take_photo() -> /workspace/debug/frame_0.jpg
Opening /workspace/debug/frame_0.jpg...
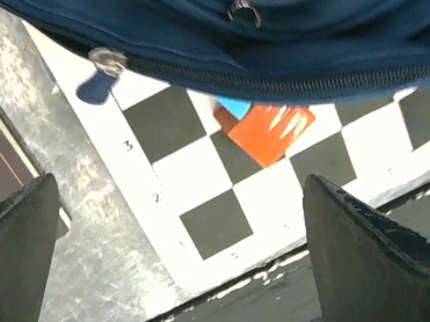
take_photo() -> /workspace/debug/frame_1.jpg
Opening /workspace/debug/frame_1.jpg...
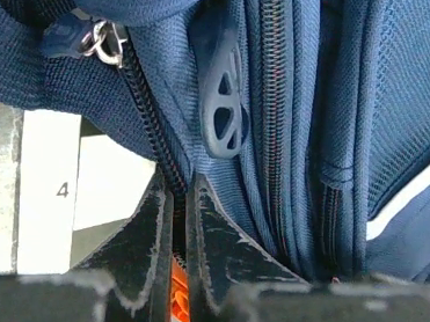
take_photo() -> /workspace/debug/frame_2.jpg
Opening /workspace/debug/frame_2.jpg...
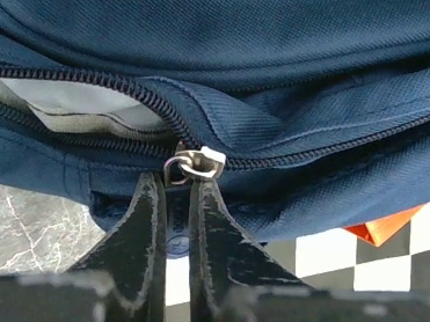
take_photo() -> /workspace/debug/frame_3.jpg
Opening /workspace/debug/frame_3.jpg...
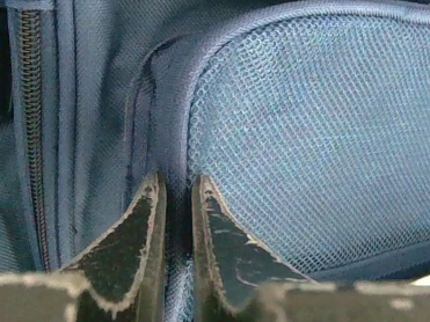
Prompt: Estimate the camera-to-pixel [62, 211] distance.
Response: 5.7 inches

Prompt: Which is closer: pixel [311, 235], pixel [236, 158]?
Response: pixel [236, 158]

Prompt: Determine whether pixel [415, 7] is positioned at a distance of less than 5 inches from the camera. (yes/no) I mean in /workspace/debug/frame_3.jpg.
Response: no

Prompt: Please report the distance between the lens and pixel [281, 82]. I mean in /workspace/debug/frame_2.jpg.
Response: 6.1 inches

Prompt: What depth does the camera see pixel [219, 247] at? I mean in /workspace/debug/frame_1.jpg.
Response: 3.6 inches

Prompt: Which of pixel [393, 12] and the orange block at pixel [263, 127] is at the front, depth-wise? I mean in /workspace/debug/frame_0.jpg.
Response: pixel [393, 12]

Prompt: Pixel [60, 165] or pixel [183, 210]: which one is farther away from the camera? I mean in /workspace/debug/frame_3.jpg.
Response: pixel [60, 165]

